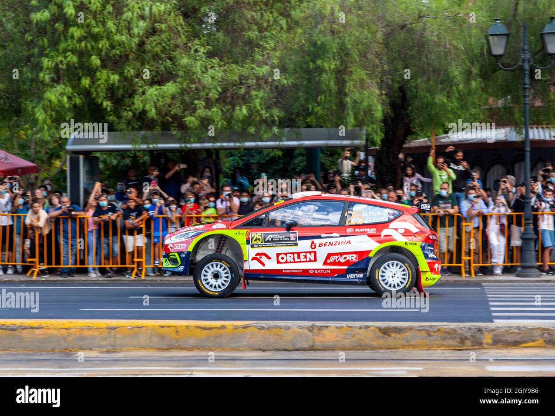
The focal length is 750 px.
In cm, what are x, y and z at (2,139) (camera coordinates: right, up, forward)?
(-1052, 261, 2853)

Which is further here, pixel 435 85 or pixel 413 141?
pixel 413 141

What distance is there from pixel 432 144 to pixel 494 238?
4.71m

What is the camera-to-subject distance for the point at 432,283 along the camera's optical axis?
40.9ft

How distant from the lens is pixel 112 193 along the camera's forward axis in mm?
18233

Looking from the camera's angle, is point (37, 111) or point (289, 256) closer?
point (289, 256)

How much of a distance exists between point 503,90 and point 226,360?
44.8 ft

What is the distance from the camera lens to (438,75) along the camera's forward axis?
17720 millimetres

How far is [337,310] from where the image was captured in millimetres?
10914

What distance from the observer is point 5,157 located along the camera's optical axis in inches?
750

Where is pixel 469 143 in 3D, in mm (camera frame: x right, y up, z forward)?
(5930, 1988, 23095)

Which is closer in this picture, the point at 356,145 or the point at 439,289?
the point at 439,289

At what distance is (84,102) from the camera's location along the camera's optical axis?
17.7m

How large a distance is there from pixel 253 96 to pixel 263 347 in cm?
1005

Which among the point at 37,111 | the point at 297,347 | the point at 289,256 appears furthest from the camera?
the point at 37,111

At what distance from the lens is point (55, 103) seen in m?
16.7

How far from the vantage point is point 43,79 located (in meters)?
16.9

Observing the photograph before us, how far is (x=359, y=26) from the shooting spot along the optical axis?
17360mm

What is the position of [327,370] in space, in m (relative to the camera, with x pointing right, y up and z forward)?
(0.49, -1.60, 7.37)

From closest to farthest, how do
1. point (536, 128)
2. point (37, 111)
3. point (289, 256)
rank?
point (289, 256) → point (37, 111) → point (536, 128)

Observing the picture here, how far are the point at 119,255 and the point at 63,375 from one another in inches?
373

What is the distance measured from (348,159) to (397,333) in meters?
12.7

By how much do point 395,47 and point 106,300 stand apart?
9579 mm
